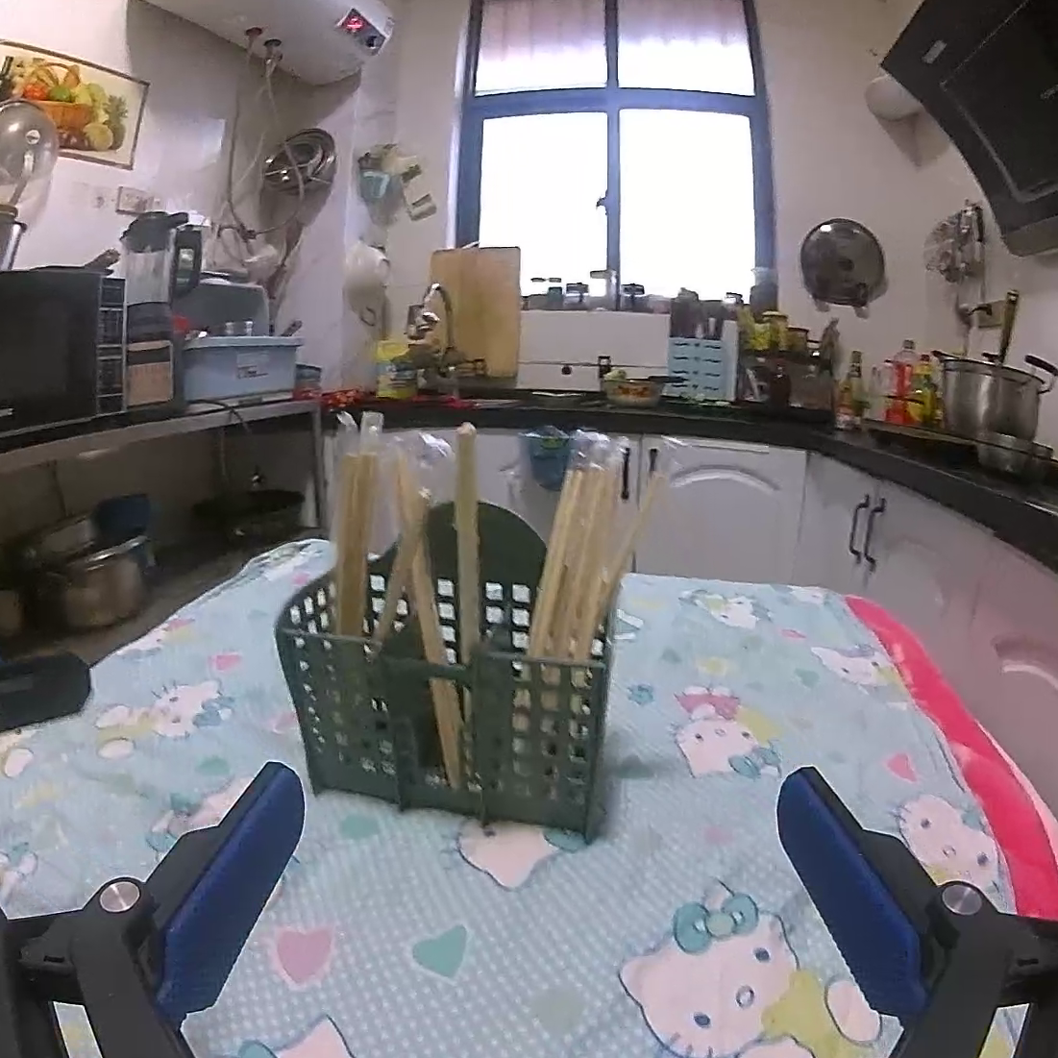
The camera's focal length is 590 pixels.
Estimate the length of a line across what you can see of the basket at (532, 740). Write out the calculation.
True span ≈ 16.7 cm
Edge pixels: (433, 808), (452, 517)
Apparent span = √((452 − 433)² + (808 − 517)²) = 292 px
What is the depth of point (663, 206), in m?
1.691
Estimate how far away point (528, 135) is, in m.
1.682
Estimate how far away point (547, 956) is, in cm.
22.9
